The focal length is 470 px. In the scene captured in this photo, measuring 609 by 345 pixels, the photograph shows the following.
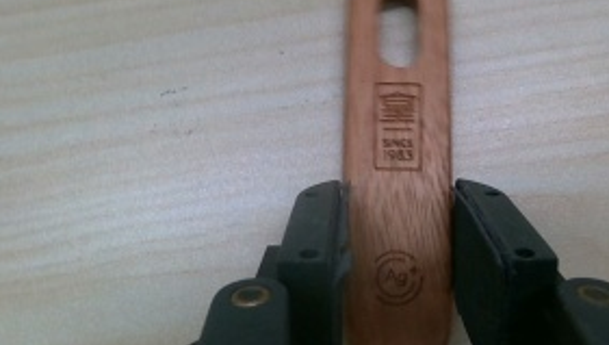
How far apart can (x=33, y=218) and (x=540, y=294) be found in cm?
11.4

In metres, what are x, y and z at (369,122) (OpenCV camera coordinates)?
(0.013, -0.010, 0.093)

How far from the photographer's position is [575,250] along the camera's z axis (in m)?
0.10

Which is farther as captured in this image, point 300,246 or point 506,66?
point 506,66

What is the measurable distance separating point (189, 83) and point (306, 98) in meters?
0.03

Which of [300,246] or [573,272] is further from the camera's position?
[573,272]

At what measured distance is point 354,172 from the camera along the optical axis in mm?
92

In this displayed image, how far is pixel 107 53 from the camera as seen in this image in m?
0.12

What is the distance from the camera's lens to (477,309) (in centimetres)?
7.7

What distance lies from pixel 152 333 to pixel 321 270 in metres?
0.06

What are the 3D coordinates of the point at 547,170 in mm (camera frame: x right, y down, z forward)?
(59, -1, 108)

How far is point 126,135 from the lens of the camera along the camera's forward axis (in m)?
0.12

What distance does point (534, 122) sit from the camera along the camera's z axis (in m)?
0.11

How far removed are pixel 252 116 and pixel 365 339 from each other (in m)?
0.06

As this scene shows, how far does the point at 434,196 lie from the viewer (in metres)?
0.09

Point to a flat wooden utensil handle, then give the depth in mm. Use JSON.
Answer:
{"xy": [397, 148], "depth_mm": 92}

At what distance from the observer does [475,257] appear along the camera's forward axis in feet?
0.26
